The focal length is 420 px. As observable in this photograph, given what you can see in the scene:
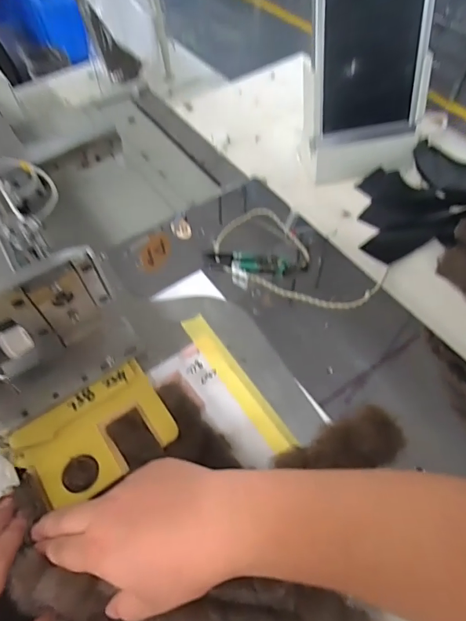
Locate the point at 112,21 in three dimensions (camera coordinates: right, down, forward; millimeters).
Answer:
(-227, -543, 782)

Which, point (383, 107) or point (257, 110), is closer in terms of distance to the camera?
point (383, 107)

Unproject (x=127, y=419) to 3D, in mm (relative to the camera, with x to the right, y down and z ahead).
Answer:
(-100, 103, 393)

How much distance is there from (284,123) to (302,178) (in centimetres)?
14.3

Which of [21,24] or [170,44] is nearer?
[170,44]

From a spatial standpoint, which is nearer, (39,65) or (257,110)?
(257,110)

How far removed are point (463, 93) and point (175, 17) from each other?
1690mm

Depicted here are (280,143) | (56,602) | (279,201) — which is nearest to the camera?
(56,602)

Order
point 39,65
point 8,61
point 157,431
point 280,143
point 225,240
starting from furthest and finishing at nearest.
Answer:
1. point 8,61
2. point 39,65
3. point 280,143
4. point 225,240
5. point 157,431

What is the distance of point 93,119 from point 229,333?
1.511ft

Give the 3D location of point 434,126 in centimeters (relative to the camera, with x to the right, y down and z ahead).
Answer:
(30.6, -27.9, 63.3)

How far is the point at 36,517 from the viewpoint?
1.118 feet

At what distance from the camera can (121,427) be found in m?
0.390

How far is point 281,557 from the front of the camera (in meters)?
0.258

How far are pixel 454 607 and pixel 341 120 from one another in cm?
52.8

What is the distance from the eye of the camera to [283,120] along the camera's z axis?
0.698m

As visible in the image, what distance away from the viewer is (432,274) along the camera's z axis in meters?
0.494

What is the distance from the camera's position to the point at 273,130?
0.676 meters

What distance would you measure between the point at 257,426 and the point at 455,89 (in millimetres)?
2425

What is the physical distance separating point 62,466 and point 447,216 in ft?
1.724

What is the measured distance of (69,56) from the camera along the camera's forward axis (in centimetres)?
144.3

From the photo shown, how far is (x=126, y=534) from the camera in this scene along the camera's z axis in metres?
0.271

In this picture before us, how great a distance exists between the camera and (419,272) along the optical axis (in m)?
0.497
